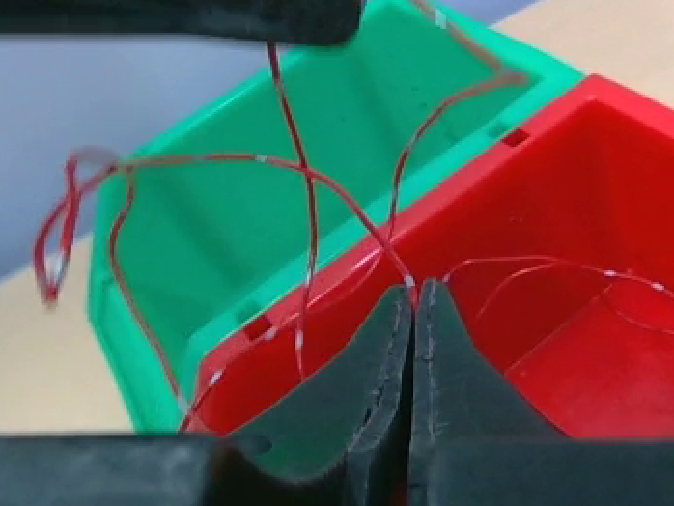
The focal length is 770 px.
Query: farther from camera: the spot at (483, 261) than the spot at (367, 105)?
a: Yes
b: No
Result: b
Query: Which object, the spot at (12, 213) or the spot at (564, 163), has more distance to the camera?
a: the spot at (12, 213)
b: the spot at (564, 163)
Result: a
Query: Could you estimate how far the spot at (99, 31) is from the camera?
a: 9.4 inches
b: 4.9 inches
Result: b
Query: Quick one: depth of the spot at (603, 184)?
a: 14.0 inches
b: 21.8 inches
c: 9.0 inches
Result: c
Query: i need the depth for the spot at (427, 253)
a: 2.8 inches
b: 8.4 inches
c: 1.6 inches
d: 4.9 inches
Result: b
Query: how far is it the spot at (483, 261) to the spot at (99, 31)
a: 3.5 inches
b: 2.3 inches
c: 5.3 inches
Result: c
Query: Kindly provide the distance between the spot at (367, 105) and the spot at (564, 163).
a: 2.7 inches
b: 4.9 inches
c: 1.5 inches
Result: b
